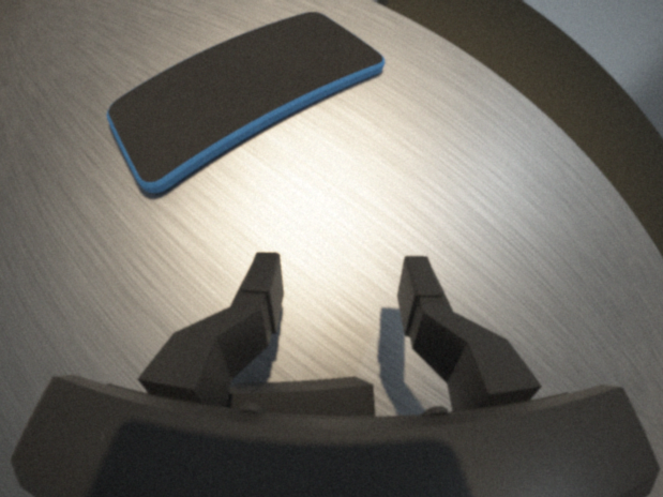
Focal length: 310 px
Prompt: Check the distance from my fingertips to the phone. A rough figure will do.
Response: 4 inches

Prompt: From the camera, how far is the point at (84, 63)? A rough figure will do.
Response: 6 inches

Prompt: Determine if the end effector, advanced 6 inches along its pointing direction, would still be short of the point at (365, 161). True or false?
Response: False

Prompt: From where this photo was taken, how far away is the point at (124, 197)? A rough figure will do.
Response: 5 inches

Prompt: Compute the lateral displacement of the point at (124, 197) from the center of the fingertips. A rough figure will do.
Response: 4 inches to the left

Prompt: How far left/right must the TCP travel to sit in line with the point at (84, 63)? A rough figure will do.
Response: 8 inches to the left

